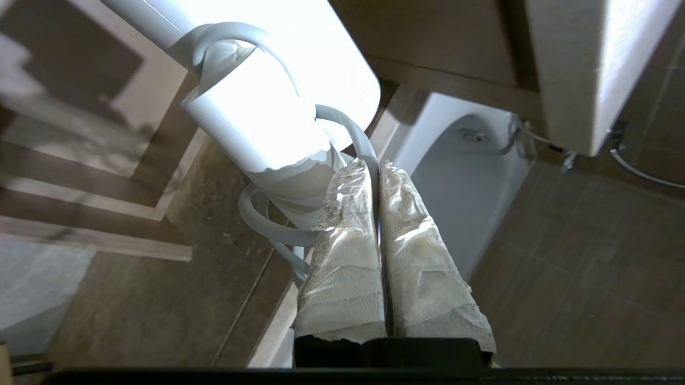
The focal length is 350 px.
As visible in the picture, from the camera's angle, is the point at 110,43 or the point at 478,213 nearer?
the point at 110,43

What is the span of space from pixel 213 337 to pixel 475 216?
79.0 cm

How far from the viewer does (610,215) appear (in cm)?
99.5

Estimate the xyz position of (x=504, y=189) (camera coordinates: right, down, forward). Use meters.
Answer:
(0.503, -0.014, 1.060)

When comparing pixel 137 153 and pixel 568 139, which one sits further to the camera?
pixel 137 153

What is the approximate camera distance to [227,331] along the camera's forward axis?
0.548 meters

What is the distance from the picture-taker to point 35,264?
30.05 inches

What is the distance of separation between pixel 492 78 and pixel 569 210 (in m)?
0.930

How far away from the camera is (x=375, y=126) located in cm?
50.3

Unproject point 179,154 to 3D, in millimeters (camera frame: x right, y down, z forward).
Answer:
(-246, -60, 517)

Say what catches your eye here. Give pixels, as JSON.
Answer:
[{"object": "white basin-like fixture", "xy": [461, 161]}]

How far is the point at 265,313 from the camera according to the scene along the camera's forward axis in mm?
516

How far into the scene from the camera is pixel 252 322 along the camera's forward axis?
1.720ft

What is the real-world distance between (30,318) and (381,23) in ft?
3.403

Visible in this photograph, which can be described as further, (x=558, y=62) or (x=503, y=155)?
(x=503, y=155)

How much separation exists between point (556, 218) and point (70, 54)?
1241mm

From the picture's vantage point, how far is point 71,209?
44.2 centimetres

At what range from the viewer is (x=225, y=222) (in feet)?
2.031
